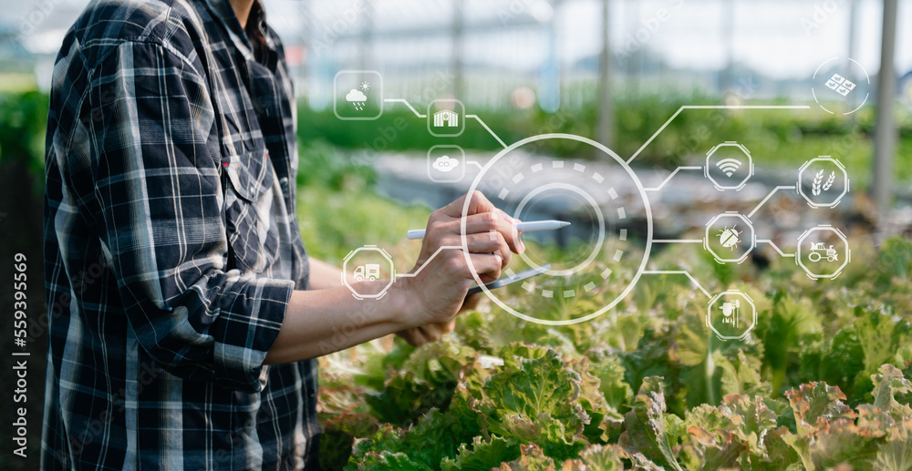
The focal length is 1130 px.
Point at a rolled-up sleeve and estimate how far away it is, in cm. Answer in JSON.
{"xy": [174, 220], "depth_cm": 106.7}
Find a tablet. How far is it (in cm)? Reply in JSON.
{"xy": [511, 279], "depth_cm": 114.3}
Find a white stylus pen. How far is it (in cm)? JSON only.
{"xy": [518, 227], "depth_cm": 112.7}
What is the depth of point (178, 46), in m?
1.100
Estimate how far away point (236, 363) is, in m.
1.090
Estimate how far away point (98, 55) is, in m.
1.080
